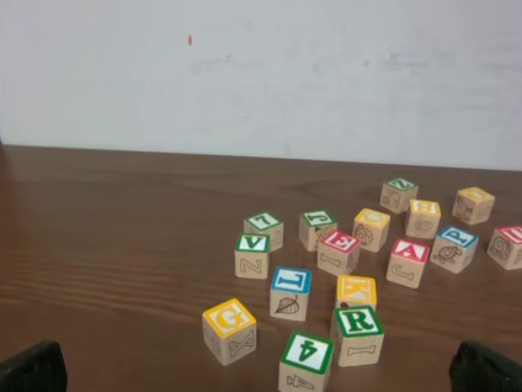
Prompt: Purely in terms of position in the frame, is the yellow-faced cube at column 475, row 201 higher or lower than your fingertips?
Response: higher

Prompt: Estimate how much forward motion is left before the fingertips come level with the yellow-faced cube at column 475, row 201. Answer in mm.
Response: 334 millimeters

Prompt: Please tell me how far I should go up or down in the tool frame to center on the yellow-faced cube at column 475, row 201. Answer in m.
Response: 0.100 meters down

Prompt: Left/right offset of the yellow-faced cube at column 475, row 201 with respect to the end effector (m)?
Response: 0.243 meters to the right

